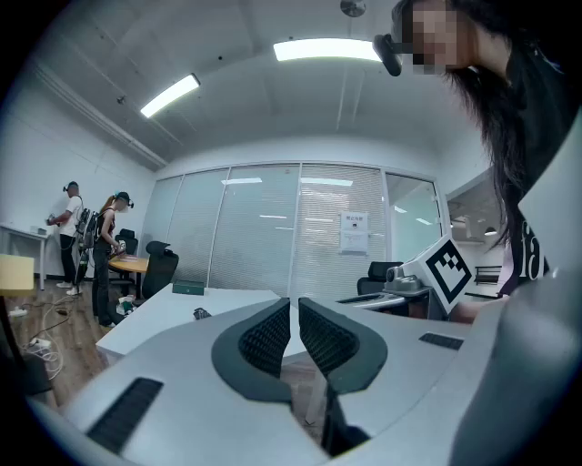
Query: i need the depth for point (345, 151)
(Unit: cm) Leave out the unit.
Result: 168.1
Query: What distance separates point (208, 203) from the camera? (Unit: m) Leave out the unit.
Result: 1.827
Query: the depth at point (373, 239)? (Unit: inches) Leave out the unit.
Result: 55.8
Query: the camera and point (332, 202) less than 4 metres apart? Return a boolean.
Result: true
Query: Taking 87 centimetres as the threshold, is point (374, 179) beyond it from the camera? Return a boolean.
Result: true
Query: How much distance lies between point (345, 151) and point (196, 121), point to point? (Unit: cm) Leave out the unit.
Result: 300.2
